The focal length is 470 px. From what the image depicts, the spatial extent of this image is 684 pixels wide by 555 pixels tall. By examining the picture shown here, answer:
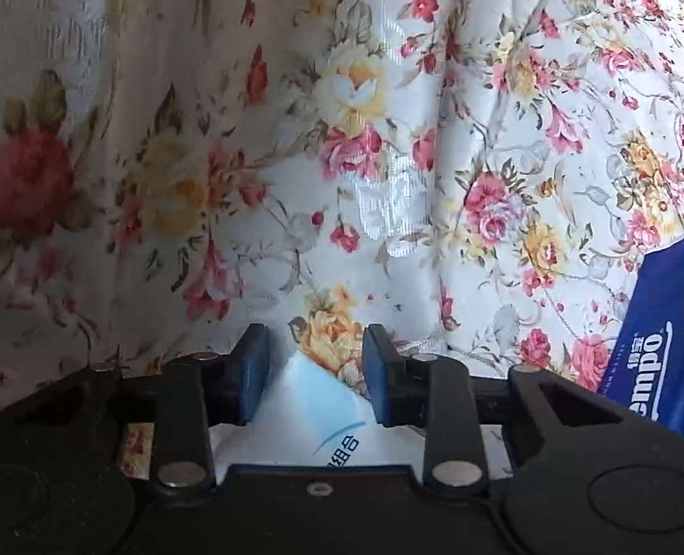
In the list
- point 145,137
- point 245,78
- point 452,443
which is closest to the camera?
point 452,443

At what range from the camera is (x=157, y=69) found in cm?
8.8

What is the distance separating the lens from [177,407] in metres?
0.076

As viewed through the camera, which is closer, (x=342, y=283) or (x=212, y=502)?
(x=212, y=502)

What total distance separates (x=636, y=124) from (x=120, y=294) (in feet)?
0.803

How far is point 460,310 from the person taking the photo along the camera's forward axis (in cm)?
17.0

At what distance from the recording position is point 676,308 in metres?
0.147

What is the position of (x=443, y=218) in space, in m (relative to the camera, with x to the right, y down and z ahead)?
(0.038, -0.022, 0.173)

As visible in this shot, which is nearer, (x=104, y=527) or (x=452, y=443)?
(x=104, y=527)

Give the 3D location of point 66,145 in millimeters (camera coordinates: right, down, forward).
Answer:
(-51, -23, 73)

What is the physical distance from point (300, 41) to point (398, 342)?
0.333 ft

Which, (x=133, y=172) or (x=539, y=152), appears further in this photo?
(x=539, y=152)

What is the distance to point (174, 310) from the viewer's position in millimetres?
138

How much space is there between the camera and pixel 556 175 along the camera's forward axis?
186 millimetres

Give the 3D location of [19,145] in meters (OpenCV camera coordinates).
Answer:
(-0.054, -0.021, 0.063)

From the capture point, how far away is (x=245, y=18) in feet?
0.347

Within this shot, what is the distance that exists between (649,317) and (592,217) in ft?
0.170

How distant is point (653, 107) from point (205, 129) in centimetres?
23.0

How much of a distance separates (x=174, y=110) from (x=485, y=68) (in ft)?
0.455

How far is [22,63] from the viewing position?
5.6cm

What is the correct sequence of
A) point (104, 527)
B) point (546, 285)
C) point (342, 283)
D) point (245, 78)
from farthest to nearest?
point (546, 285) → point (342, 283) → point (245, 78) → point (104, 527)

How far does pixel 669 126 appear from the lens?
0.671 ft

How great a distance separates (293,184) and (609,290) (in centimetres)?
14.2
